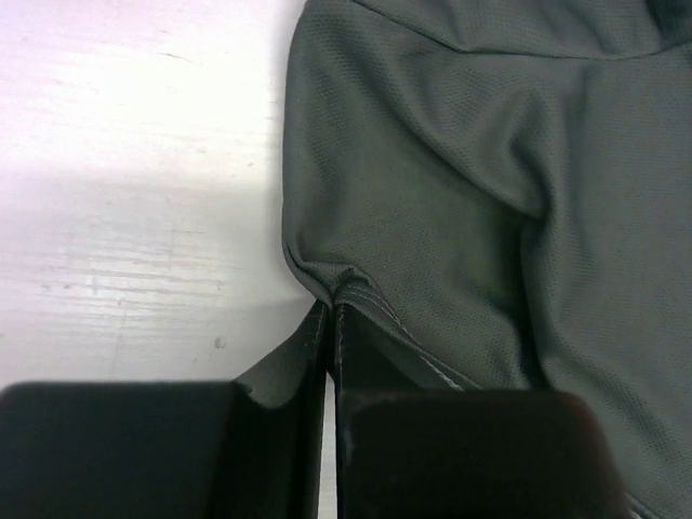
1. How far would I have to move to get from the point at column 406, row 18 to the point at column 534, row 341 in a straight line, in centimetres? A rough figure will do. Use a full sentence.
distance from the point at column 406, row 18 to the point at column 534, row 341 is roughly 13cm
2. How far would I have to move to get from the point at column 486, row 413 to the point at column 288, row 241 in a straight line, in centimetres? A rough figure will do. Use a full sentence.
distance from the point at column 486, row 413 to the point at column 288, row 241 is roughly 11cm
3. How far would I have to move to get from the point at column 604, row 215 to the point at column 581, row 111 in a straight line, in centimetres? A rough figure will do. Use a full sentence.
distance from the point at column 604, row 215 to the point at column 581, row 111 is roughly 4cm
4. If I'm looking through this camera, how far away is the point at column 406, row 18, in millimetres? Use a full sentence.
The estimated depth of the point at column 406, row 18 from the camera is 137mm.
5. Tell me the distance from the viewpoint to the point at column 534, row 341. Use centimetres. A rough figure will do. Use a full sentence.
The camera sees the point at column 534, row 341 at a depth of 17cm.
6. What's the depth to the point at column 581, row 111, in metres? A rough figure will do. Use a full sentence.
The point at column 581, row 111 lies at roughly 0.16m from the camera.
